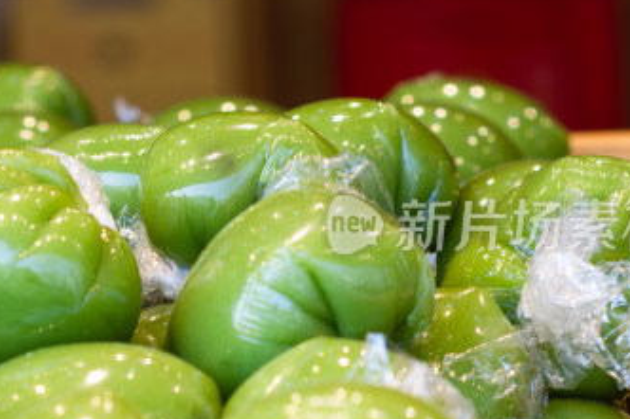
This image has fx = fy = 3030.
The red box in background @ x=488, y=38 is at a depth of 2.66 m.
